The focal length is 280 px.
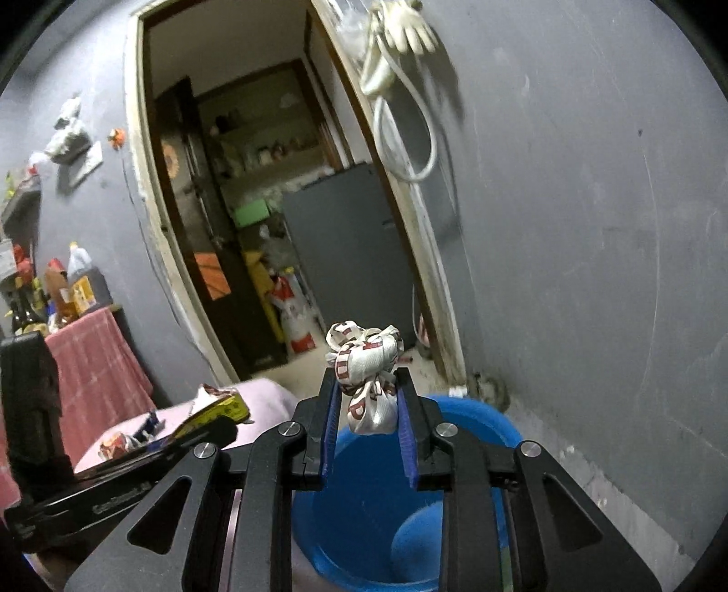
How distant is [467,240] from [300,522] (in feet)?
2.580

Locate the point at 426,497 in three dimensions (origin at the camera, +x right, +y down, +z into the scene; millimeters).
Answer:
(122, 363, 424)

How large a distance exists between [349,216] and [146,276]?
0.790 m

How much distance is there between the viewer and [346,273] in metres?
1.141

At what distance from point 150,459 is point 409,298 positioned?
3.923 feet

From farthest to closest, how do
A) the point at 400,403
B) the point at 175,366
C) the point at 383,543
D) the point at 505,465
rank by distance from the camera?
the point at 175,366 > the point at 383,543 > the point at 400,403 > the point at 505,465

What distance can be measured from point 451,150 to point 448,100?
0.466 feet

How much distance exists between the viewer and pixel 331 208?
1072mm

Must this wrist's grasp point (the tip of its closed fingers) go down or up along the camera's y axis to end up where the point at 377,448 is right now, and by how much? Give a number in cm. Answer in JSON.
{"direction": "down", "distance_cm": 17.8}

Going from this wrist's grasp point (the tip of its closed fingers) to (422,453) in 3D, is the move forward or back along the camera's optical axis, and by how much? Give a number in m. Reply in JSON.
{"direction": "back", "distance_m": 0.060}

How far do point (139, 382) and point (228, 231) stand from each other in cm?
107.7

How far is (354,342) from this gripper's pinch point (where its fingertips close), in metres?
0.024

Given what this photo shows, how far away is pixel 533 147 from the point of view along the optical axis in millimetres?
385

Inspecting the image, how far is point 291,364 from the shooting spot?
1633 millimetres

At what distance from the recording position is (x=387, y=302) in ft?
3.983

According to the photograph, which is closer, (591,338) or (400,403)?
(400,403)

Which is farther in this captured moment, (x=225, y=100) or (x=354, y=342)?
(x=225, y=100)

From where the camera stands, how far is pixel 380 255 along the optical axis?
3.816ft

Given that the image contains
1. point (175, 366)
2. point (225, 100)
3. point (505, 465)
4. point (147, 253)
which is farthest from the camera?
point (225, 100)

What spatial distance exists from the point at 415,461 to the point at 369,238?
3.662 ft

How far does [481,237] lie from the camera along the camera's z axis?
27.26 inches

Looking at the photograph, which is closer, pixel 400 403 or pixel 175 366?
pixel 400 403

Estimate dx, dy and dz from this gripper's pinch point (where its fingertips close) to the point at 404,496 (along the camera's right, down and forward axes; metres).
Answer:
(0.077, 0.310, 0.282)

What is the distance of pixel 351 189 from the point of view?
108.0 centimetres

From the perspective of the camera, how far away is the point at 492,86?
38.2cm

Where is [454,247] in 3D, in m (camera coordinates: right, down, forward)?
(0.283, -0.170, 0.804)

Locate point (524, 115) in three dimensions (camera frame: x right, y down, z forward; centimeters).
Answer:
(29.9, -34.4, 36.0)
